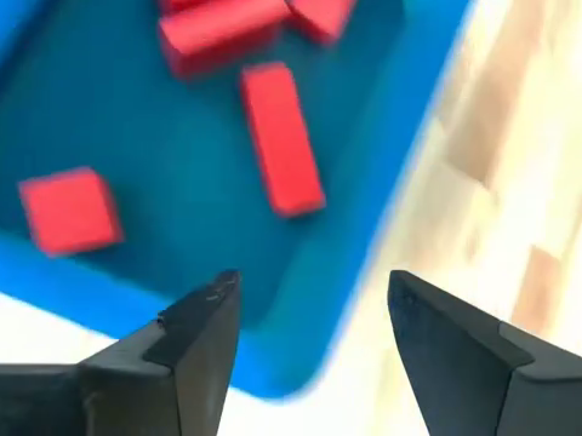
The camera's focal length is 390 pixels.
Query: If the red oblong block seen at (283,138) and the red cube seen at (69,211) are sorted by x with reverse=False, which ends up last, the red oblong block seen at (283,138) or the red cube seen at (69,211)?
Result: the red oblong block
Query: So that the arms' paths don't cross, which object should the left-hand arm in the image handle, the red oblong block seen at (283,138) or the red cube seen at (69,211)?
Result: the red cube
